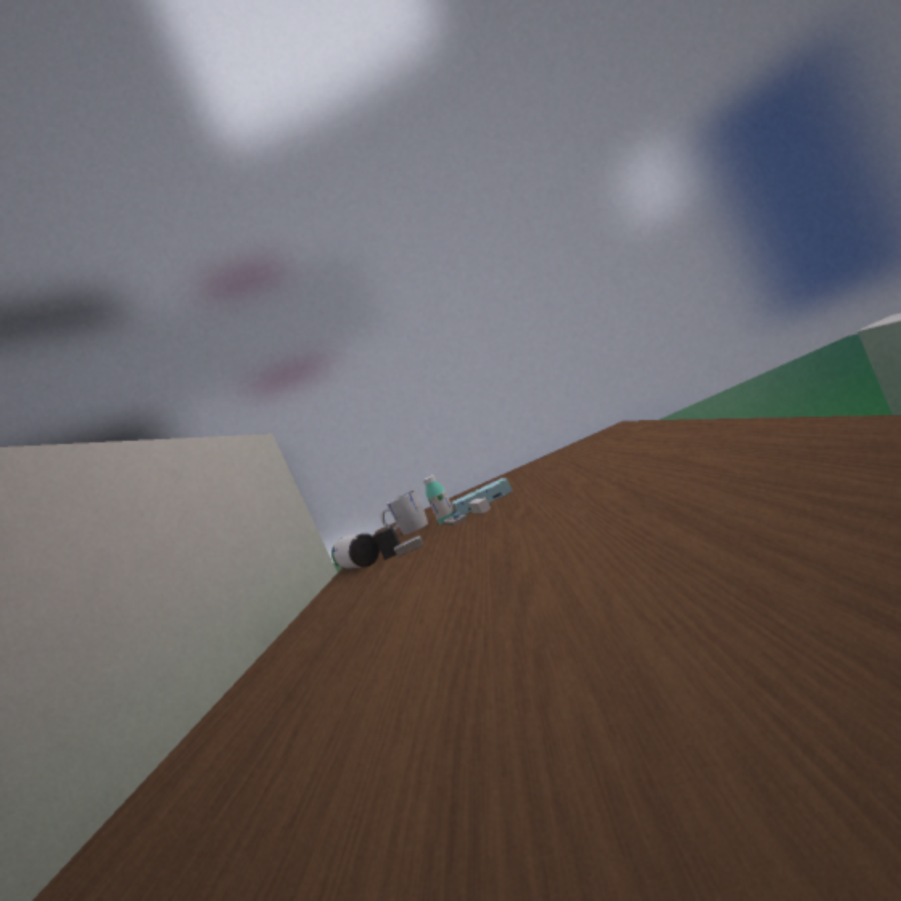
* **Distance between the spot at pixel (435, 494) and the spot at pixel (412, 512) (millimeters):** 110
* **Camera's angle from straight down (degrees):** 88
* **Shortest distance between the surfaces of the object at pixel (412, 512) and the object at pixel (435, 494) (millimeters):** 62
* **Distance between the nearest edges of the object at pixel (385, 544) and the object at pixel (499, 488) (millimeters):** 162
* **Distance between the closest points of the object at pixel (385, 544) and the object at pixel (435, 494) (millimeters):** 134
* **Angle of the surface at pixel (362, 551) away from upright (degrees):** 0
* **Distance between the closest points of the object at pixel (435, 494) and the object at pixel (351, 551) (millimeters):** 163
